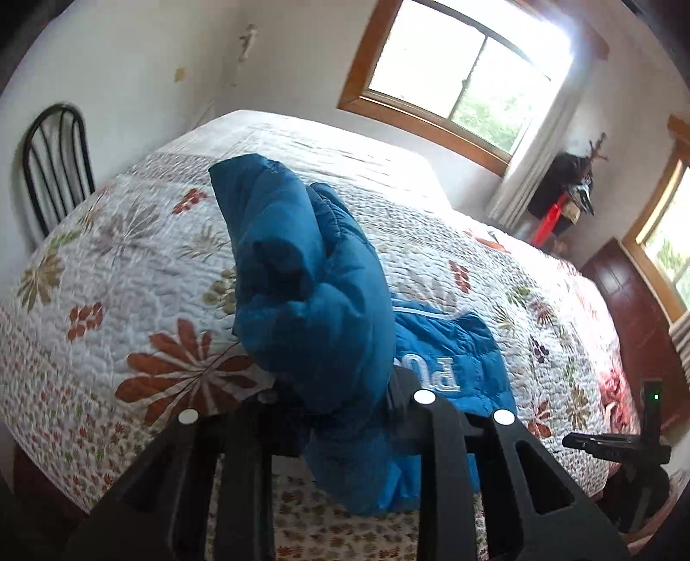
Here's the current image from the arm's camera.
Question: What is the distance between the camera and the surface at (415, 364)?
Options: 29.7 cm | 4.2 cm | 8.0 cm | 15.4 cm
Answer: 29.7 cm

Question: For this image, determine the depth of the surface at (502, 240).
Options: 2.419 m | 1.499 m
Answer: 1.499 m

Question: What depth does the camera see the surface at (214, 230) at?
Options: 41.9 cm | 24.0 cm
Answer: 41.9 cm

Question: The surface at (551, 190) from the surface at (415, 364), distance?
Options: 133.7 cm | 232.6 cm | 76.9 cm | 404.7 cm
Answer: 232.6 cm

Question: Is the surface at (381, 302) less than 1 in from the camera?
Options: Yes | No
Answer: No

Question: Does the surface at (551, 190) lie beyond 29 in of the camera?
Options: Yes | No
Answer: Yes

